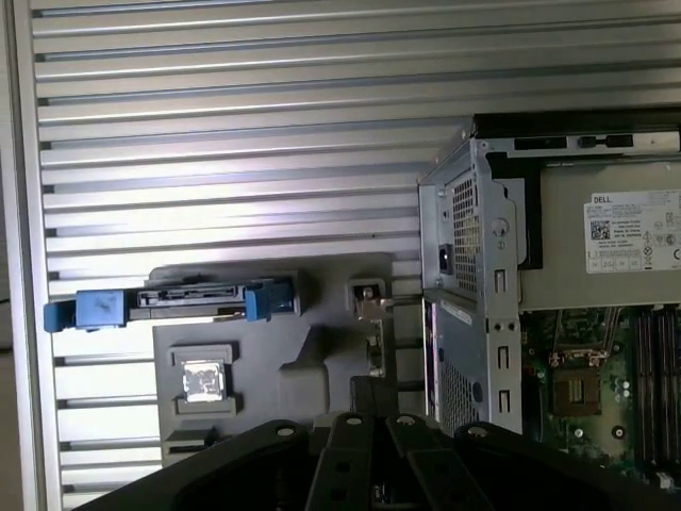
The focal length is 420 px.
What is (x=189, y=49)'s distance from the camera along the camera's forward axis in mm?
378

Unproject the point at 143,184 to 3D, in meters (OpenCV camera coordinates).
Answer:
(-0.180, -0.069, 0.381)

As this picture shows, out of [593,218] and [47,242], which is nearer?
[593,218]

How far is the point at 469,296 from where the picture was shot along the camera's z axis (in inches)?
11.15

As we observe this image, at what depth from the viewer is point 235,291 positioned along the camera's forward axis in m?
0.227

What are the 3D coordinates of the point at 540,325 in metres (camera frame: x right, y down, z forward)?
(0.172, 0.056, 0.361)

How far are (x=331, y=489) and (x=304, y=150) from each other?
0.332m

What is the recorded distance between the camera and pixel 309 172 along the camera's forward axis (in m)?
0.378

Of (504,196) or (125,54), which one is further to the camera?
(125,54)

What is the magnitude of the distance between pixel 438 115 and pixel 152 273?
0.965 ft

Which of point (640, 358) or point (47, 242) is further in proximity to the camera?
point (47, 242)

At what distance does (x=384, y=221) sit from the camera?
14.87 inches

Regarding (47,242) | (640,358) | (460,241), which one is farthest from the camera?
(47,242)

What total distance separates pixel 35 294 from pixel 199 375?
17.4 cm

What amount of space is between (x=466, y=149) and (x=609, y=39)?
0.255 meters

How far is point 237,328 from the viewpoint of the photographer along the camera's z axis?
0.372m

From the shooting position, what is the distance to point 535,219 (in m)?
0.209

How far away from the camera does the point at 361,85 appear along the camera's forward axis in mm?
376

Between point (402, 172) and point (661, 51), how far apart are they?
0.254 metres

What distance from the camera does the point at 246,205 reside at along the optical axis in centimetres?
37.9

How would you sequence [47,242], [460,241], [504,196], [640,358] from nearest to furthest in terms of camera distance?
[504,196]
[460,241]
[640,358]
[47,242]

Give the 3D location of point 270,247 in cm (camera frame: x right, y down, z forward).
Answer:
(-6.3, -1.2, 37.9)

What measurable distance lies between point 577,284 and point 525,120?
0.090m
